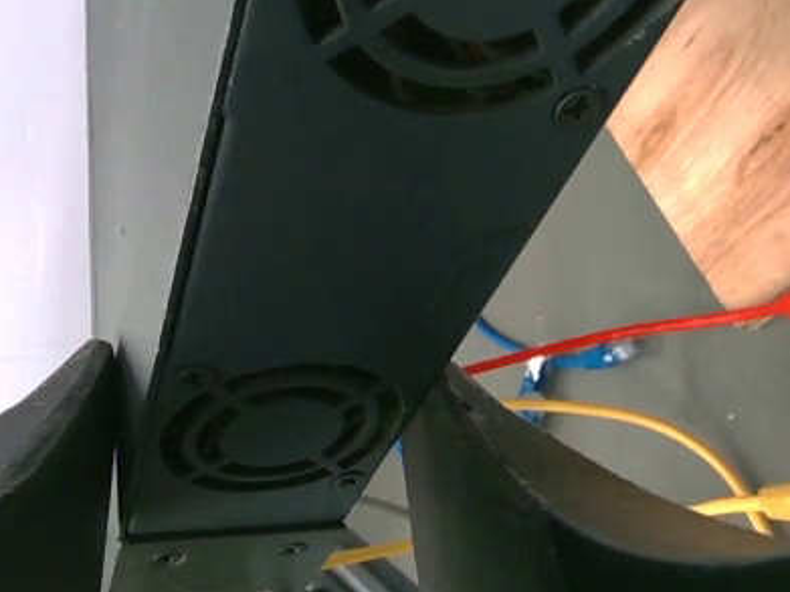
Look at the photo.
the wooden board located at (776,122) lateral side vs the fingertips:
Right.
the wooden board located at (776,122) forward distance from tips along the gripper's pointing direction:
0.183 metres.
